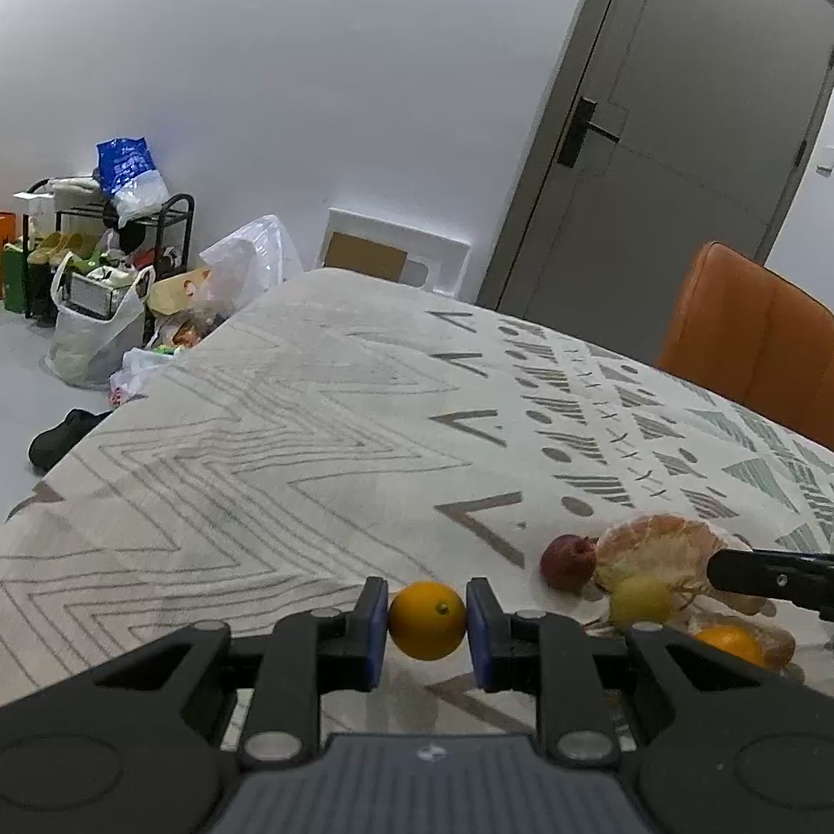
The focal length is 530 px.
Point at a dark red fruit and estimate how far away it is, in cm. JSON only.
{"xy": [568, 563], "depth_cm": 21.5}
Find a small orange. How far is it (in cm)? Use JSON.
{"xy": [428, 620], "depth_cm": 12.9}
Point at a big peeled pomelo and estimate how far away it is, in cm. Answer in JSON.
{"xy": [657, 541], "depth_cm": 22.0}
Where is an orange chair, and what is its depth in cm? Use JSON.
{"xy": [764, 345], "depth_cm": 74.0}
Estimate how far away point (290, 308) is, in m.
0.365
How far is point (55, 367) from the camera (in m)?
1.322
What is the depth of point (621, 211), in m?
1.453
